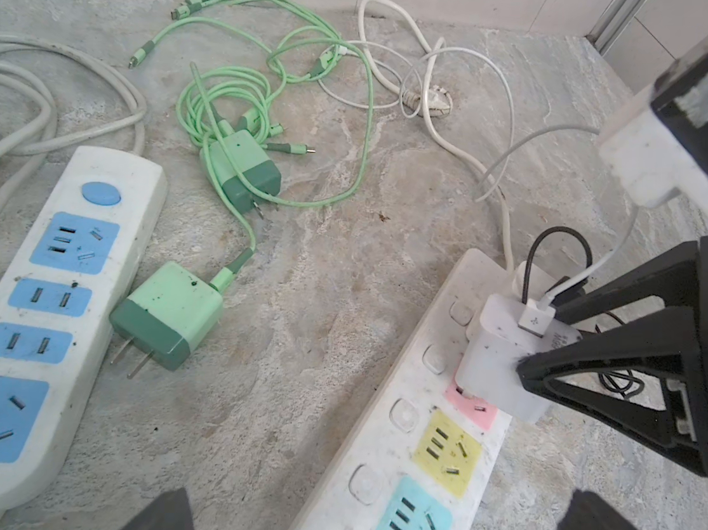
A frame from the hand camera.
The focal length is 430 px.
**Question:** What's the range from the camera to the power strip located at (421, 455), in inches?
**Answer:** 9.1 in.

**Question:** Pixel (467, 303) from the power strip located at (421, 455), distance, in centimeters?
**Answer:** 10.1 cm.

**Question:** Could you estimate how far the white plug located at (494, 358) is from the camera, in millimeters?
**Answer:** 233 mm.

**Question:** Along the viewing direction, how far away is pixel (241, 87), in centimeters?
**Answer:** 37.5 cm.

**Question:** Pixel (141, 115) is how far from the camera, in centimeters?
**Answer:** 30.9 cm.

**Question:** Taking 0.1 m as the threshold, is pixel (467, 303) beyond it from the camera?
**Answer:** Yes.

